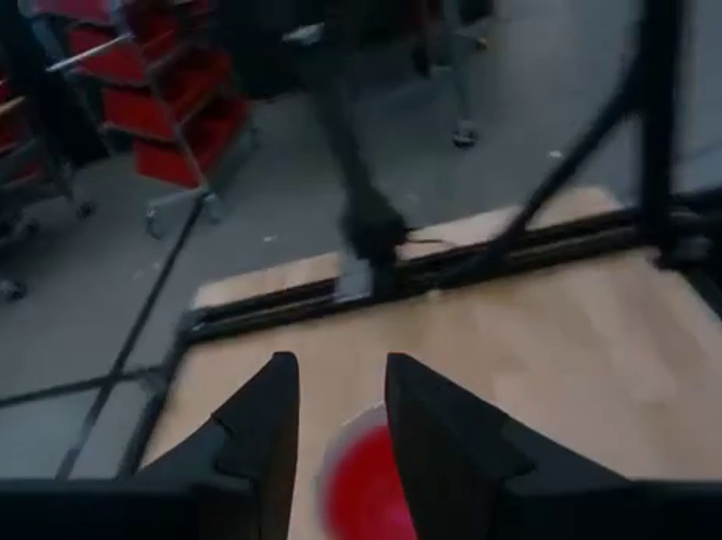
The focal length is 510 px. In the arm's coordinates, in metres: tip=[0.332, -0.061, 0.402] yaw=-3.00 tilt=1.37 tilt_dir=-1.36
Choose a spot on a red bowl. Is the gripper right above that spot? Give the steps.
Red bowl: at (357, 479)
Where the gripper would land: below the picture
Gap right in the picture: about -0.059 m
Gap up in the picture: about 0.189 m
Picture right, in the arm's axes = (cos(yaw), sin(yaw)) = (cos(-3.00), sin(-3.00)) = (-0.990, -0.141)
Picture up, in the arm's axes = (-sin(yaw), cos(yaw)) = (0.141, -0.990)
Move = gap right * picture right + gap up * picture up = -0.059 * (-0.990, -0.141) + 0.189 * (0.141, -0.990) = (0.085, -0.179) m
Target = tip + move = (0.332, -0.061) + (0.085, -0.179) = (0.417, -0.240) m
Length of the move = sqrt(0.085^2 + (-0.179)^2) = 0.198 m
Lined up (within 0.02 m)? 0.198 >= 0.02, so no
